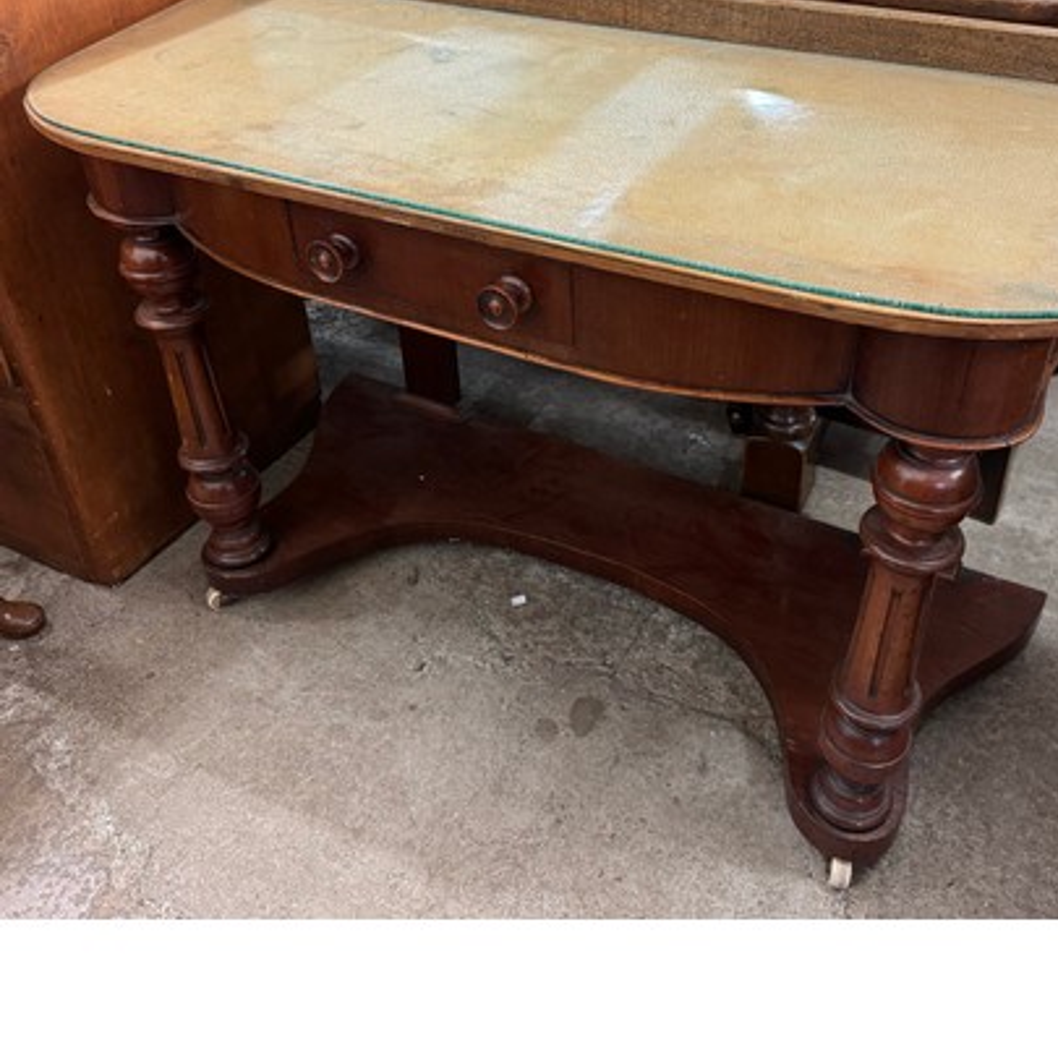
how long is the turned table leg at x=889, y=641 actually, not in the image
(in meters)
around 0.42 metres
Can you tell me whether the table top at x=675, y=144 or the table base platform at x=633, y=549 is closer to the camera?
the table top
